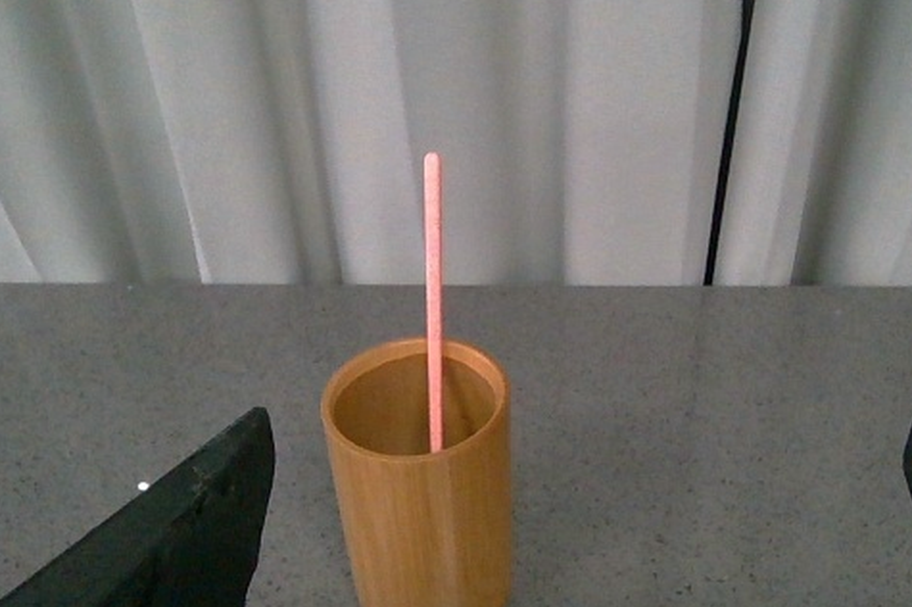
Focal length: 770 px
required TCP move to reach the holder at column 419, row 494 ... 0.05 metres left, 0.17 metres down, 0.14 metres forward
